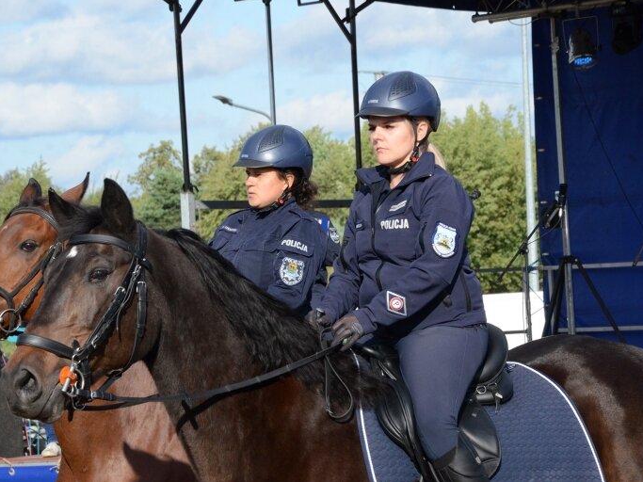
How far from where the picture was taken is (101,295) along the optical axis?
10.8ft

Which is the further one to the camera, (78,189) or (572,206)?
(572,206)

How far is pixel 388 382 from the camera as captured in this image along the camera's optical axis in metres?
3.84

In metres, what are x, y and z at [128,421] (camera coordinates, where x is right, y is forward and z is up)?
(-0.98, 4.77, -0.91)

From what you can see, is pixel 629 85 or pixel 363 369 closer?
pixel 363 369

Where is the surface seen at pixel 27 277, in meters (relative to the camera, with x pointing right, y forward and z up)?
(-1.66, 5.32, -0.20)

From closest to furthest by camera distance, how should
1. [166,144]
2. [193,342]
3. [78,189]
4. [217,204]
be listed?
[193,342] < [78,189] < [217,204] < [166,144]

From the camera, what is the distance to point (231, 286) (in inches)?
147

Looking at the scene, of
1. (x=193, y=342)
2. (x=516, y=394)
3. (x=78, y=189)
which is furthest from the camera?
(x=78, y=189)

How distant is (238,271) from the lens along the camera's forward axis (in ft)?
12.6

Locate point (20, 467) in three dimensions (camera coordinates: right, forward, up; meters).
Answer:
(-2.20, 6.88, -1.65)

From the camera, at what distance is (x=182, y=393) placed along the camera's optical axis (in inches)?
138

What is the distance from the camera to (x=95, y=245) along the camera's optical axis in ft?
11.0

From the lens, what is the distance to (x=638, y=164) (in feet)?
33.6

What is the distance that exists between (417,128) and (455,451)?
4.52ft

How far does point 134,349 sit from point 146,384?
4.91 feet

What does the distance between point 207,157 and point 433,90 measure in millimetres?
44776

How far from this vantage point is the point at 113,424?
4799 millimetres

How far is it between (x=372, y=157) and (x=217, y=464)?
3238 cm

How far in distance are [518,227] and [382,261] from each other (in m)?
29.9

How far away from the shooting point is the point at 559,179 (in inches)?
400

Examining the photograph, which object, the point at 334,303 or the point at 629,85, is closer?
the point at 334,303

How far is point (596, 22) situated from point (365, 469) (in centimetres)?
779
